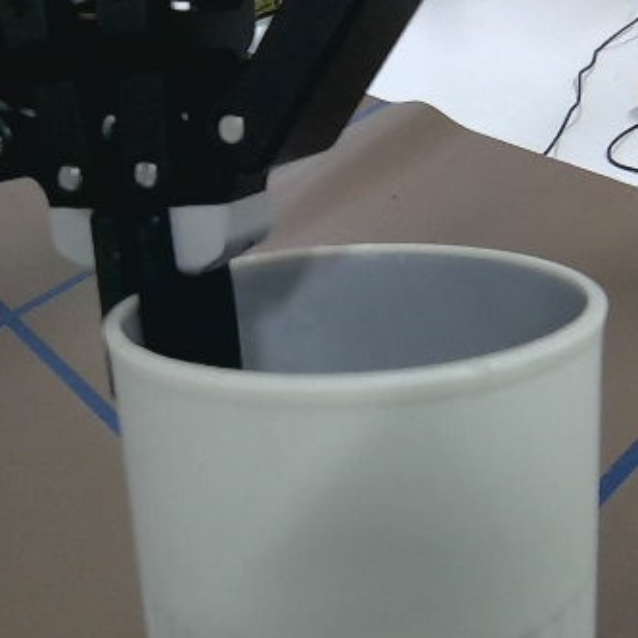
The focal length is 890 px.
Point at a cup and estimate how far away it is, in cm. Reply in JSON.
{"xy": [364, 506], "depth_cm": 13.3}
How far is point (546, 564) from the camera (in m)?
0.147
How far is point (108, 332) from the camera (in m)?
0.165
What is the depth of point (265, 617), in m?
0.143
